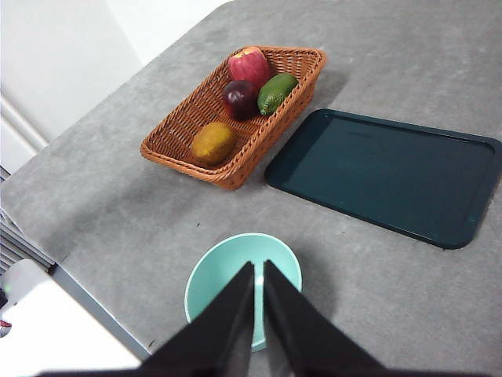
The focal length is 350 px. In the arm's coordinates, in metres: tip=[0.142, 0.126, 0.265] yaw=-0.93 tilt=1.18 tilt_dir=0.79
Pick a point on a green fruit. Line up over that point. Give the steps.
Green fruit: at (275, 93)
Where the gripper would land: below the image
Gap right in the image ≈ -0.033 m
Gap up in the image ≈ 0.413 m
Image right, in the arm's axes = (cos(yaw), sin(yaw)) = (cos(-0.93), sin(-0.93)) = (0.598, -0.802)
Image up, in the arm's axes = (-sin(yaw), cos(yaw)) = (0.802, 0.598)
Move = gap right × image right + gap up × image up = -0.033 × (0.598, -0.802) + 0.413 × (0.802, 0.598) = (0.311, 0.273) m
Target = tip + move = (0.142, 0.126) + (0.311, 0.273) = (0.453, 0.399) m
Length of the move = √(0.311² + 0.273²) = 0.414 m
Already lined up (within 0.02 m)? 0.414 ≥ 0.02, so no
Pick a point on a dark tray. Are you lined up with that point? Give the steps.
Dark tray: at (383, 175)
Where the gripper would land: below the image
Gap right in the image ≈ 0.083 m
Gap up in the image ≈ 0.259 m
Image right, in the arm's axes = (cos(yaw), sin(yaw)) = (cos(-0.93), sin(-0.93)) = (0.598, -0.802)
Image up, in the arm's axes = (-sin(yaw), cos(yaw)) = (0.802, 0.598)
Move = gap right × image right + gap up × image up = 0.083 × (0.598, -0.802) + 0.259 × (0.802, 0.598) = (0.257, 0.088) m
Target = tip + move = (0.142, 0.126) + (0.257, 0.088) = (0.399, 0.214) m
Length of the move = √(0.257² + 0.088²) = 0.272 m
Lined up (within 0.02 m)? 0.272 ≥ 0.02, so no
